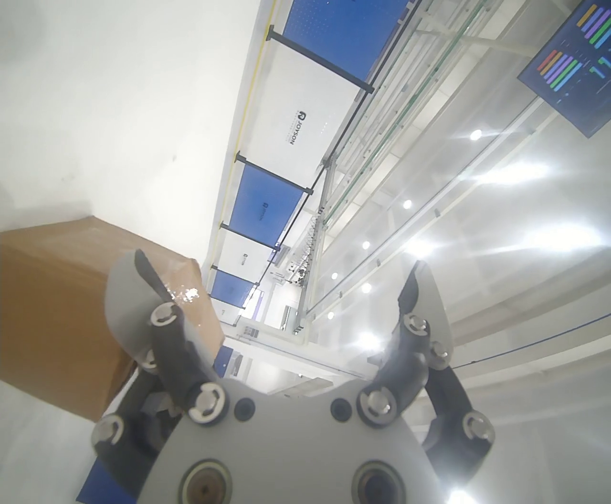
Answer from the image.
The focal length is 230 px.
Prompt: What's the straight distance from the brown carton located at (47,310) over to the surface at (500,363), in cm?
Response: 593.4 centimetres.

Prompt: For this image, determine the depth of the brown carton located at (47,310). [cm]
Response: 9.8 centimetres.

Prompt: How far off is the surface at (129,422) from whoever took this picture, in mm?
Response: 65 millimetres.

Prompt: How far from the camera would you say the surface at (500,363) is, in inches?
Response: 158.6 inches.

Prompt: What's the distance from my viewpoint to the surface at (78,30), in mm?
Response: 96 millimetres.

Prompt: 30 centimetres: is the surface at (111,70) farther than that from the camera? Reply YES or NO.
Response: NO.

